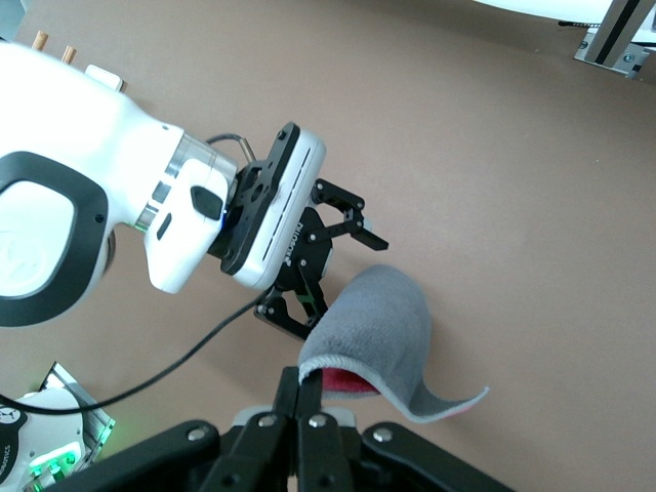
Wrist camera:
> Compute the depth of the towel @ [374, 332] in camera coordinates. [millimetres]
Roughly 176 mm
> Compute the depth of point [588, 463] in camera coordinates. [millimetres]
Roughly 492 mm
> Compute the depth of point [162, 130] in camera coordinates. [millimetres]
Roughly 296 mm
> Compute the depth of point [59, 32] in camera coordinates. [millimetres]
Roughly 956 mm
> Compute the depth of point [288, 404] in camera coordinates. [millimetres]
Roughly 130 mm
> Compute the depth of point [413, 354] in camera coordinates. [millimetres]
Roughly 200 mm
